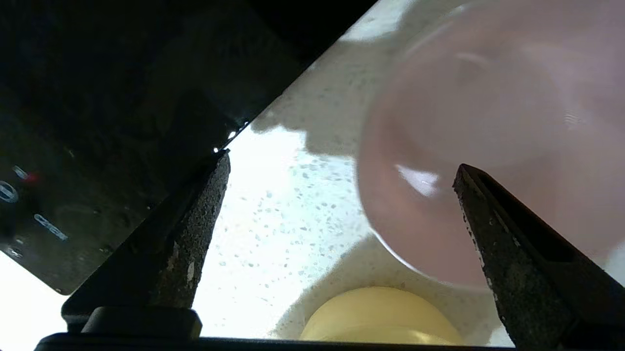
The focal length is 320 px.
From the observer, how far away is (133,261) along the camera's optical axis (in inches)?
2.82

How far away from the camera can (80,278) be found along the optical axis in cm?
21.2

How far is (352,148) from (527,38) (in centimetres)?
9.1

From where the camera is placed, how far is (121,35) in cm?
15.4

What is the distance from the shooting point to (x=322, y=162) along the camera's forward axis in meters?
0.175

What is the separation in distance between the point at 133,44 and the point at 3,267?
194mm

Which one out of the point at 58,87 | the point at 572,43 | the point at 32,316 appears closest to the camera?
the point at 572,43

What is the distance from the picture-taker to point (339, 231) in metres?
0.189

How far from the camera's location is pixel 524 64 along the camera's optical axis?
5.46 inches

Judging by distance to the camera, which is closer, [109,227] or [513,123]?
[513,123]

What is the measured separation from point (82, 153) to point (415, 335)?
0.209 metres

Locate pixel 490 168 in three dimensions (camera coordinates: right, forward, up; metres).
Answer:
(0.091, 0.162, 0.007)

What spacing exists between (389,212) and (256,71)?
10.3 centimetres

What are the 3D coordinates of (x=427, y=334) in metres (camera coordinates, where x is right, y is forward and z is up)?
(0.061, 0.167, -0.082)

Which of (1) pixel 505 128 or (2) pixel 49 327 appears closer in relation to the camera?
(1) pixel 505 128

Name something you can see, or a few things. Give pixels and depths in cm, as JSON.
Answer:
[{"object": "pink bowl", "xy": [488, 126], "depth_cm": 15.3}, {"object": "yellow bowl", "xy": [380, 317], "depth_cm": 17.5}]

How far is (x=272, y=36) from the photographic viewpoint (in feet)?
0.490

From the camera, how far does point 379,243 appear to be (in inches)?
7.51
